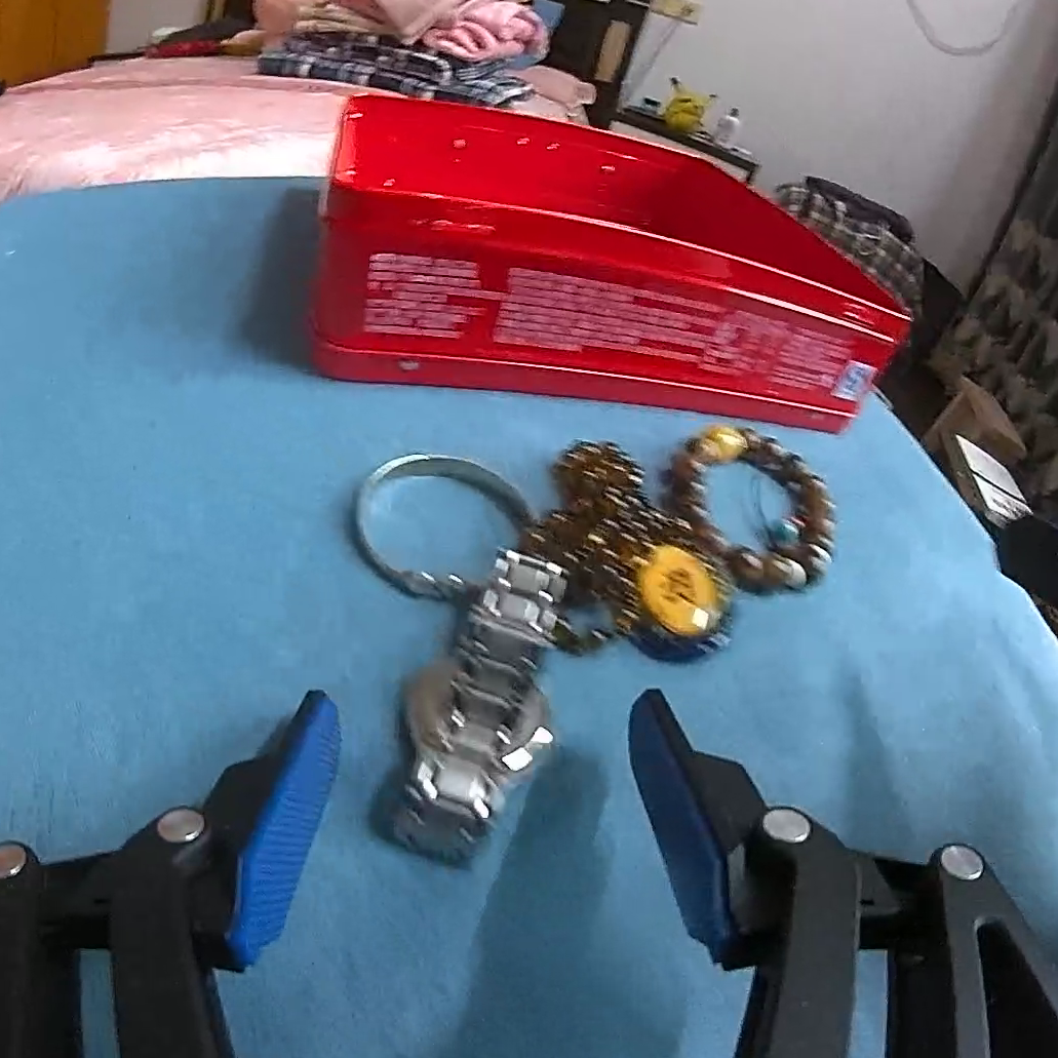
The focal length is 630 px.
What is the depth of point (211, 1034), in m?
0.042
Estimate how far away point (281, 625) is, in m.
0.137
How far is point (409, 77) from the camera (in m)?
1.059
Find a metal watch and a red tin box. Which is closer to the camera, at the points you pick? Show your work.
Metal watch: at (480, 714), depth ≈ 11.9 cm
Red tin box: at (492, 246), depth ≈ 17.6 cm
Depths: 11.9 < 17.6
Closer to the camera: metal watch
